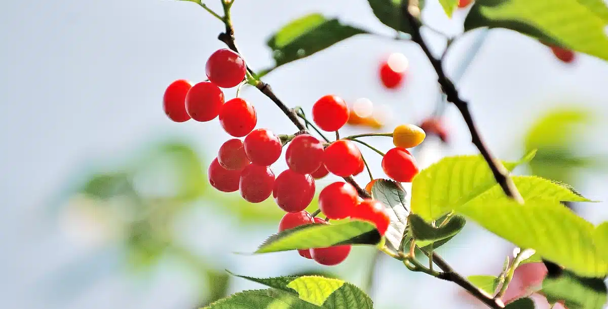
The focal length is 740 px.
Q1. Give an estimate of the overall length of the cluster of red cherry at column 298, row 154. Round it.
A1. 8 centimetres.

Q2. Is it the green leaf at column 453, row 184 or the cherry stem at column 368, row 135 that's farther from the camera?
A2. The cherry stem.

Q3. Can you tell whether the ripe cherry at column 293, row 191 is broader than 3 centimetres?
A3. No.

